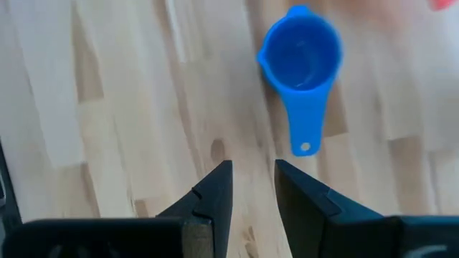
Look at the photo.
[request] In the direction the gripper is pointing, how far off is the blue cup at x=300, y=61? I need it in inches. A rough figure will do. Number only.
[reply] 7
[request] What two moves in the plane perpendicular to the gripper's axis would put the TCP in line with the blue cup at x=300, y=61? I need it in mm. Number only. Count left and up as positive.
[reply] -63, 36
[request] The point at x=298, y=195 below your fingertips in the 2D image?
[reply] yes
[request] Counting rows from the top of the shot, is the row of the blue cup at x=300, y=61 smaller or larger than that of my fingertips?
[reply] smaller
